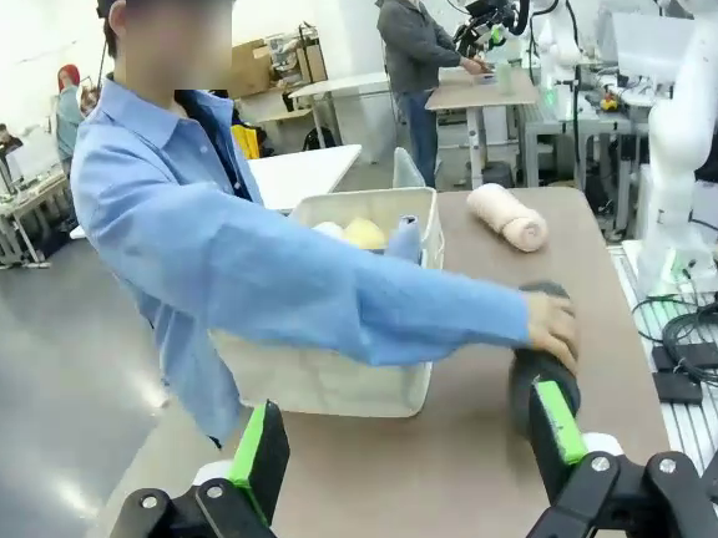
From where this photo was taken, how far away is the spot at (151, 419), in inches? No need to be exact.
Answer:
approx. 73 in
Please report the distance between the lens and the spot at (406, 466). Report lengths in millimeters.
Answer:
approx. 515 mm
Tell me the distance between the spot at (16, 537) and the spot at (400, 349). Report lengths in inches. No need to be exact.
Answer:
approx. 81 in
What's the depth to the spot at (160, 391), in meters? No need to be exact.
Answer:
approx. 2.01 m
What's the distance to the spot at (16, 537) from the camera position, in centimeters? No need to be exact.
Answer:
approx. 128 cm
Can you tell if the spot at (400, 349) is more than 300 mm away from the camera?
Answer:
yes
